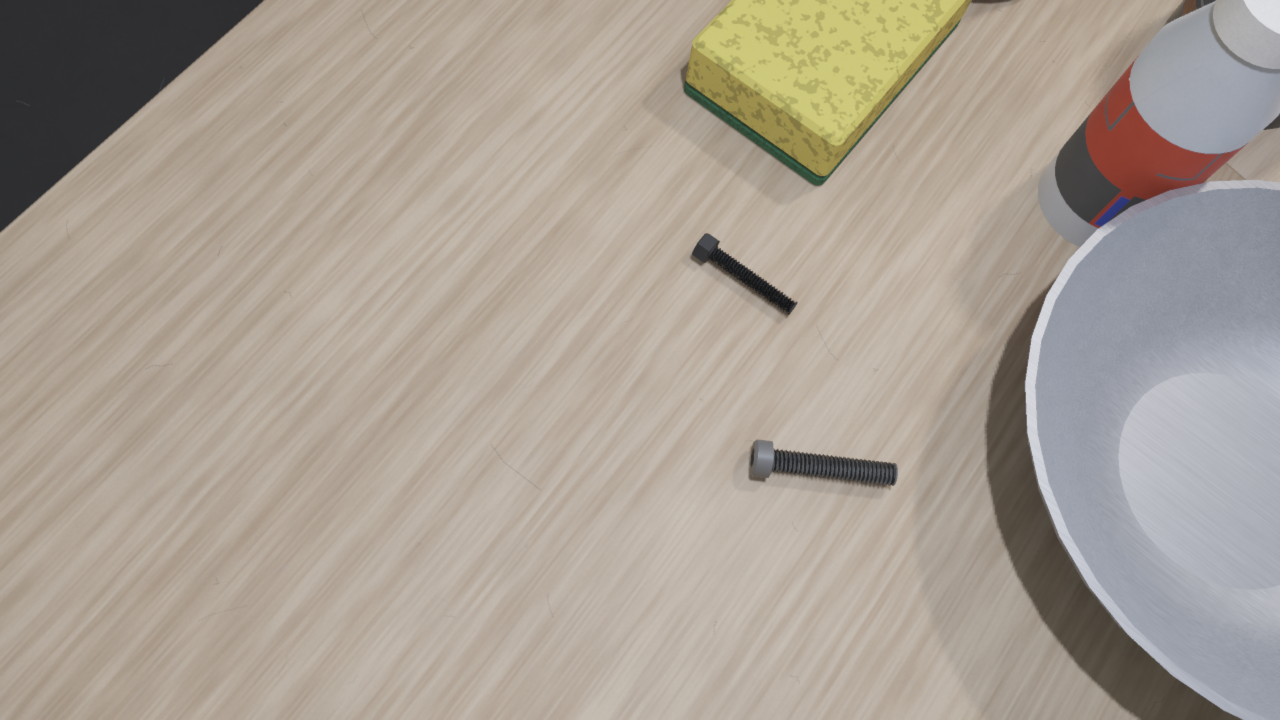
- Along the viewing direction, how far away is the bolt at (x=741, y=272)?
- 37.3 centimetres
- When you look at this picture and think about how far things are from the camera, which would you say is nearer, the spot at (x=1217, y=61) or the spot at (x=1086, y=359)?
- the spot at (x=1217, y=61)
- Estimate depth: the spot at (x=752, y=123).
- 39.0 centimetres
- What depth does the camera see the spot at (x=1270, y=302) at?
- 37.3 centimetres
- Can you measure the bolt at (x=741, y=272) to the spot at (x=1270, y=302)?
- 18.8 centimetres
